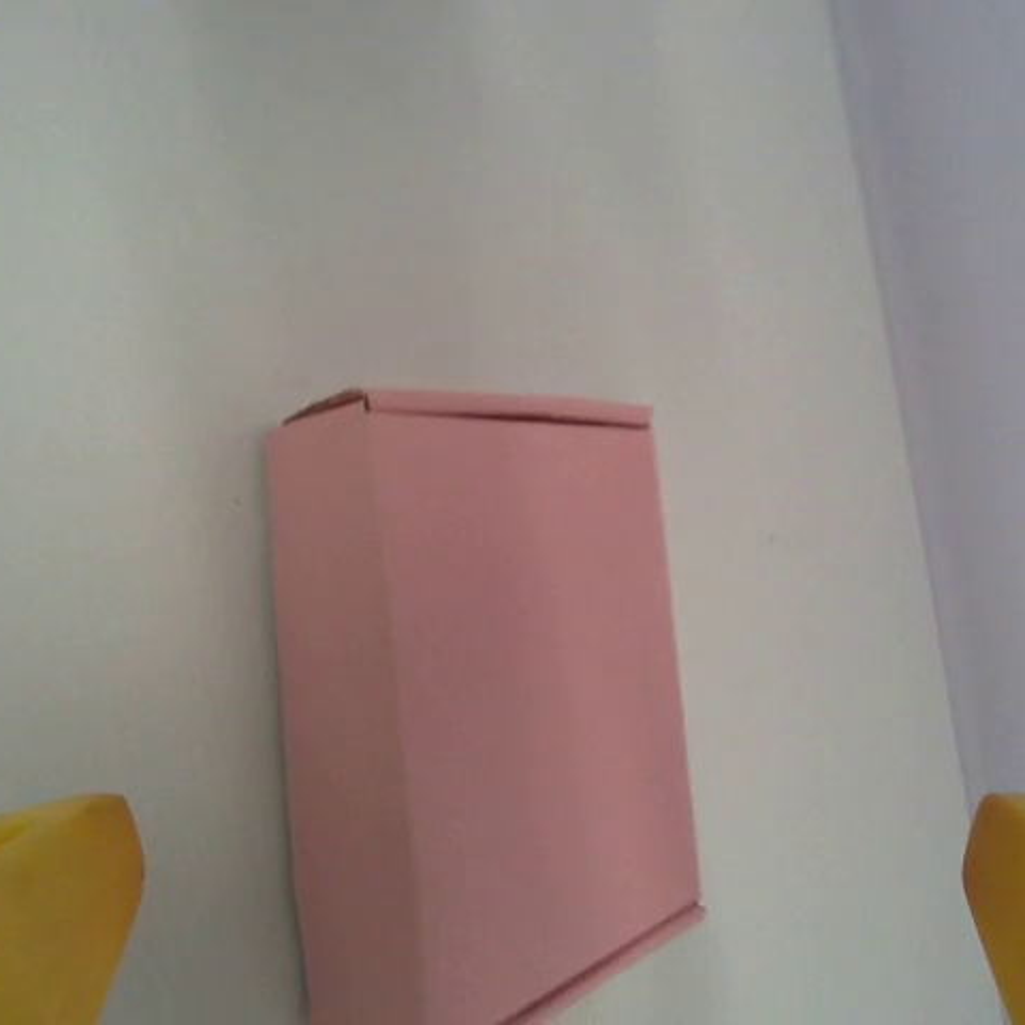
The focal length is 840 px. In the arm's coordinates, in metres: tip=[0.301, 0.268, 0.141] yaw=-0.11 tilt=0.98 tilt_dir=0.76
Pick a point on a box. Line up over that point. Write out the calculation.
Box: at (487, 703)
Going straight down, the gripper lands at: (166, 772)
Error right in the image ~ 0.053 m
Error up in the image ~ 0.015 m
Image right, in the arm's axes = (cos(yaw), sin(yaw)) = (cos(-0.11), sin(-0.11)) = (0.994, -0.110)
Image up, in the arm's axes = (-sin(yaw), cos(yaw)) = (0.110, 0.994)
Move = error right * image right + error up * image up = 0.053 * (0.994, -0.110) + 0.015 * (0.110, 0.994) = (0.054, 0.009) m
Target = tip + move = (0.301, 0.268) + (0.054, 0.009) = (0.355, 0.277) m
Distance to move = sqrt(0.054**2 + 0.009**2) = 0.055 m
Lined up before the move (within 0.02 m)? 0.055 >= 0.02, so no
